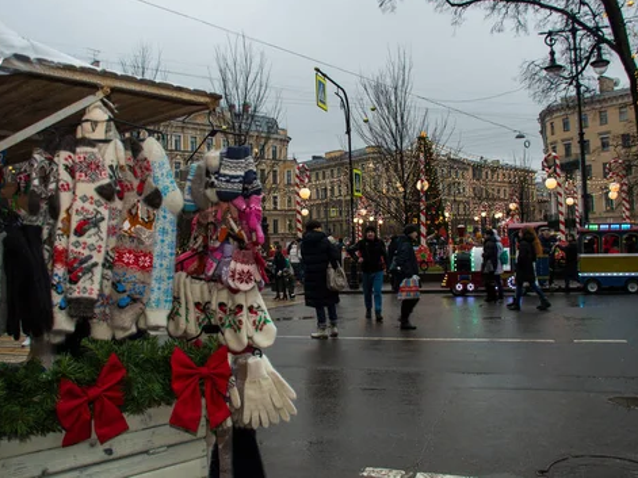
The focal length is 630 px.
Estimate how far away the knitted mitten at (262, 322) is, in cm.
399.6
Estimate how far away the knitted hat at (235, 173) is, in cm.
418.4
